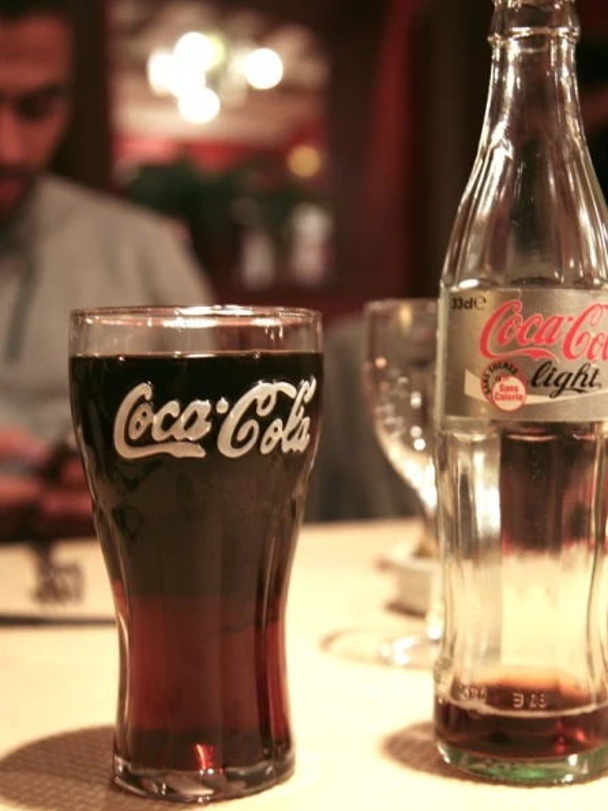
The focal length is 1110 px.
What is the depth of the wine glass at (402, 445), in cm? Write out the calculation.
Endpoints: (425, 299), (378, 662)
Actual size ≈ 26.0 cm
Size in pixels = √((425 − 378)² + (662 − 299)²) = 366 px
Depth = focal length × actual size ÷ size in pixels = 1110 × 26.0 ÷ 366 = 78.9 cm
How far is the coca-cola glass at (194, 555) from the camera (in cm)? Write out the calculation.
Endpoints: (194, 309), (194, 802)
Actual size ≈ 21.8 cm
Size in pixels = 802 − 309 = 493 px
Depth = focal length × actual size ÷ size in pixels = 1110 × 21.8 ÷ 493 = 49.1 cm
